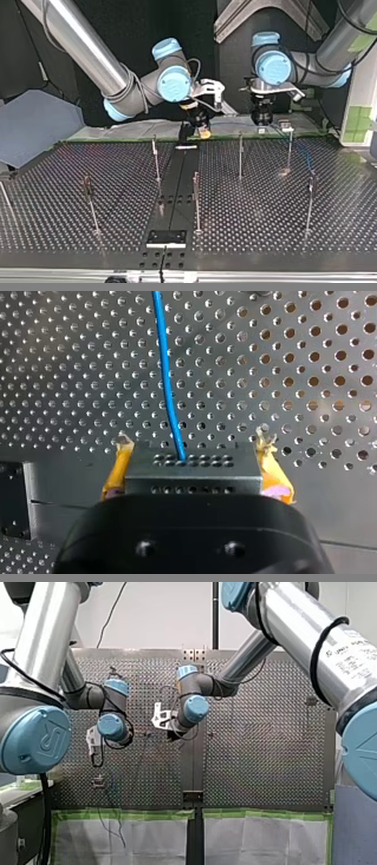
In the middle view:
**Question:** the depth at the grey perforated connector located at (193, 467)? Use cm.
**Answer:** 11.3

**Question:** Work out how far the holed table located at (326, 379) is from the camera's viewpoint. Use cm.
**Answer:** 29.0

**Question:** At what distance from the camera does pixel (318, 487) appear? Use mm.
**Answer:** 305

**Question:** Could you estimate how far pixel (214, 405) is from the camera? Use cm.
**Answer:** 33.0

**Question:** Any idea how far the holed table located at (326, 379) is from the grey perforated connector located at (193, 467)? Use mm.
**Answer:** 216

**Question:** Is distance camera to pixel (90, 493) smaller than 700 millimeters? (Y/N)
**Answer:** Y

